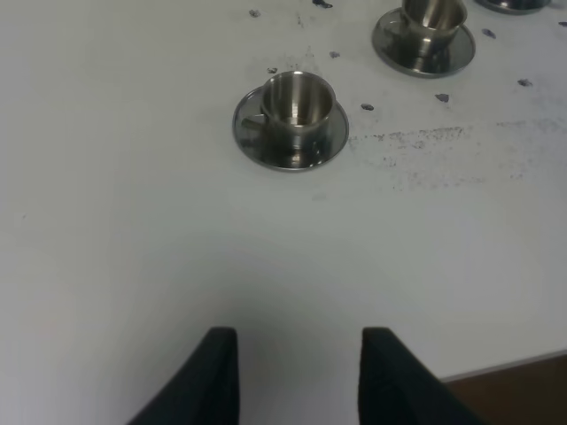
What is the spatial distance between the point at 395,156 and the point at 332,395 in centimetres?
20.2

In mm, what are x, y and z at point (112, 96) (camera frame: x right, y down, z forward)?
(-149, -101, 457)

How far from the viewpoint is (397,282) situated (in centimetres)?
38.1

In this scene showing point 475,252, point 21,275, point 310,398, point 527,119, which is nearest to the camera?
point 310,398

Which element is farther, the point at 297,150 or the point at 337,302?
the point at 297,150

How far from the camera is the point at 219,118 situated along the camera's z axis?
1.484 ft

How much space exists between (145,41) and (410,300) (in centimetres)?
33.1

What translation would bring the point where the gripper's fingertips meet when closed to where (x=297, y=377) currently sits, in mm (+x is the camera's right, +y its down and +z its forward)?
(2, 73, 218)

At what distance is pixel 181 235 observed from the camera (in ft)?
1.280

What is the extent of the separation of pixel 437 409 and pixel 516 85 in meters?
0.473

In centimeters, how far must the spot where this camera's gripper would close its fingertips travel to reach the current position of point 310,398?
22.8

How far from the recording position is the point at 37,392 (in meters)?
0.326

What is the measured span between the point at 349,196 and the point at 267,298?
0.108 m

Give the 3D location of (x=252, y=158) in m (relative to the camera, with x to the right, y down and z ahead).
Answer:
(-0.029, -0.046, 0.426)

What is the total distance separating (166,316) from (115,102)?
199 millimetres

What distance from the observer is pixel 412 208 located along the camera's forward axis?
0.416m

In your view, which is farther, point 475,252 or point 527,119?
point 527,119

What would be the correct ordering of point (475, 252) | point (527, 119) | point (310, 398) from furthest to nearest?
1. point (527, 119)
2. point (475, 252)
3. point (310, 398)

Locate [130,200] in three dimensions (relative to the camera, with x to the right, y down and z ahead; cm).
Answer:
(-11.8, -1.1, 40.3)

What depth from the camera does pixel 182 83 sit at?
1.545 feet

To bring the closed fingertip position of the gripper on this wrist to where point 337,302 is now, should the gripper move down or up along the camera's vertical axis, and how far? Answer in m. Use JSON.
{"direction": "down", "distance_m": 0.030}

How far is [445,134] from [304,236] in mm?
160

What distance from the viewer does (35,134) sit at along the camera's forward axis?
1.412 ft

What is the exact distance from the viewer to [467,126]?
465 mm

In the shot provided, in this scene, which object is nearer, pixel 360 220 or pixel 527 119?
pixel 360 220

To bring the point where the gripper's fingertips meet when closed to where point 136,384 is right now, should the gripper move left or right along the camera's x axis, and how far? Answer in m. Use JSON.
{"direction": "left", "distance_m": 0.097}

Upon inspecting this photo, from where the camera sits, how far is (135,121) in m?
0.444
